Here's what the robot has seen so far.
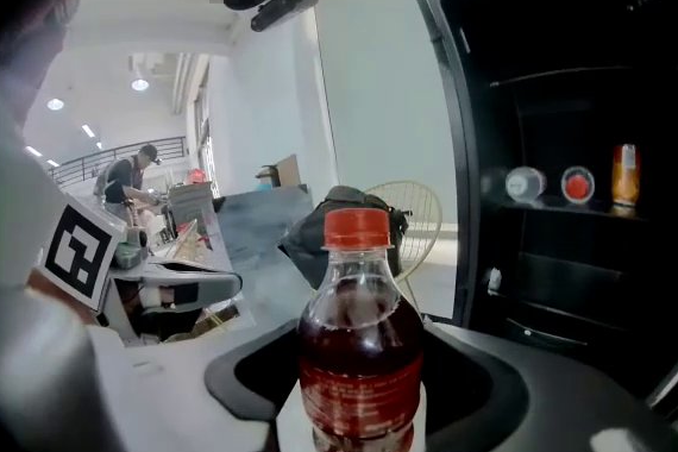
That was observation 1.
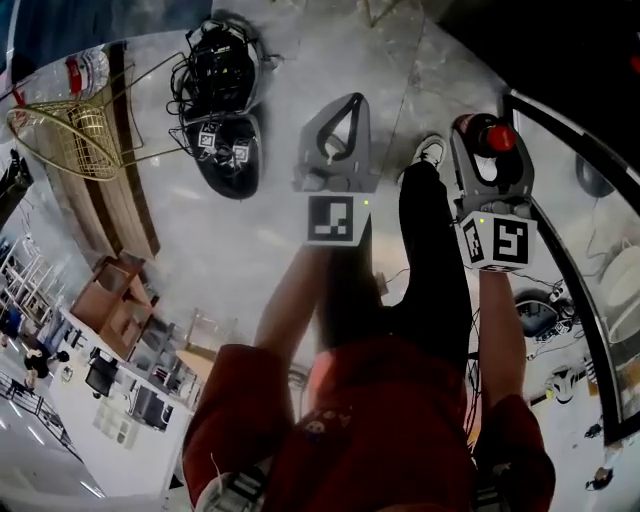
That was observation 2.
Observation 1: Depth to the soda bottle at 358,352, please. about 7.3 centimetres
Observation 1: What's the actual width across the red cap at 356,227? about 2.1 centimetres
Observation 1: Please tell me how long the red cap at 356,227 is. about 3.3 centimetres
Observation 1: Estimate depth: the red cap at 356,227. about 8.5 centimetres
